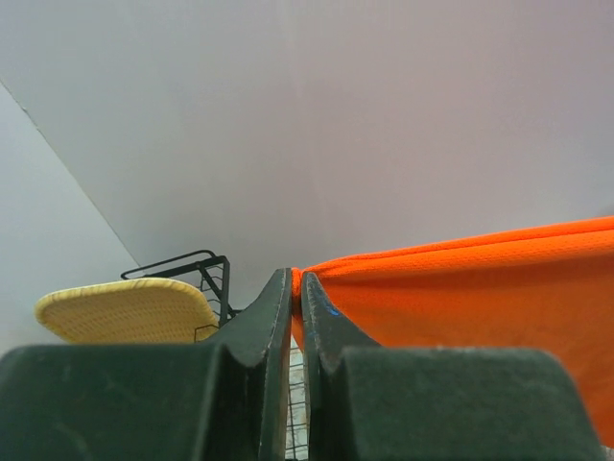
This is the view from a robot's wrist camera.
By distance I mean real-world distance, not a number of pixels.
How far off is the point at 342,234 from the point at 352,95? Answer in a sentence. -> The point at 352,95 and the point at 342,234 sit about 0.275 m from each other.
How far off is the point at 386,115 from the point at 490,32? Answer in a sentence. -> The point at 490,32 and the point at 386,115 sit about 0.176 m from each other.
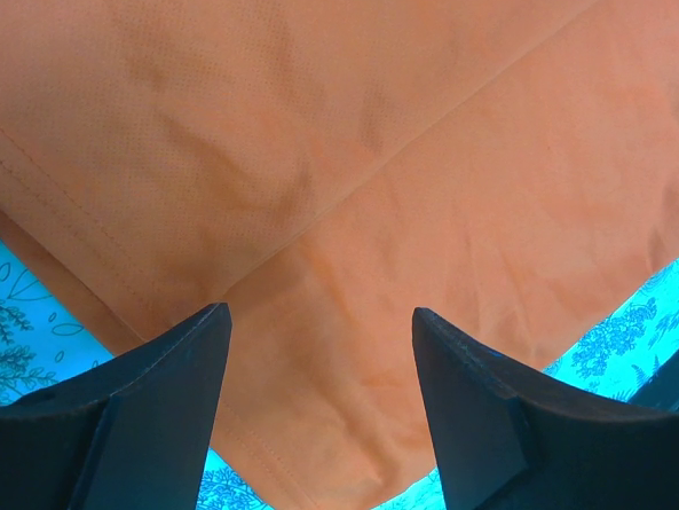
How far off is the point at 623,97 from the point at 53,340? Answer in a sentence. -> The point at 53,340 and the point at 623,97 sit about 0.289 m from each other.
How far off is the point at 148,420 from the point at 432,377? Answer in a sentence. -> The point at 432,377 and the point at 148,420 sit about 0.074 m from each other.
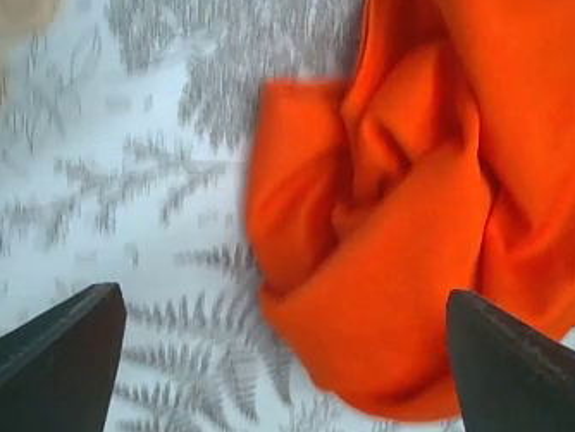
How far off is the point at 21,198 from the point at 288,202? Answer in a sentence. -> The point at 288,202 and the point at 21,198 sit about 0.103 m from each other.
How far off is the point at 86,74 from the point at 544,18? Answer in a sentence. -> The point at 544,18 and the point at 86,74 sit about 0.167 m from each other.
